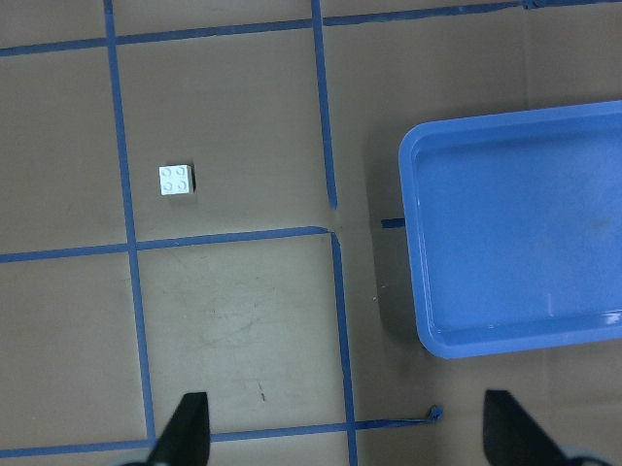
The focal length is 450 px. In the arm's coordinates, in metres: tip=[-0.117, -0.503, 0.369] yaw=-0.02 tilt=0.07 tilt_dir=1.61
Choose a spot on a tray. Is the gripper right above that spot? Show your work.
Tray: pixel (525, 233)
Going straight down, the gripper lands at: (325, 270)
Offset right in the image ≈ 0.235 m
Offset up in the image ≈ 0.042 m
Image right, in the arm's axes = (cos(yaw), sin(yaw)) = (cos(-0.02), sin(-0.02)) = (1.000, -0.020)
Image up, in the arm's axes = (-sin(yaw), cos(yaw)) = (0.020, 1.000)
Move = offset right * image right + offset up * image up = 0.235 * (1.000, -0.020) + 0.042 * (0.020, 1.000) = (0.236, 0.037) m
Goal = tip + move = (-0.117, -0.503) + (0.236, 0.037) = (0.119, -0.466) m
Length of the move = sqrt(0.236^2 + 0.037^2) = 0.239 m
Lined up (within 0.02 m)? 0.239 >= 0.02, so no
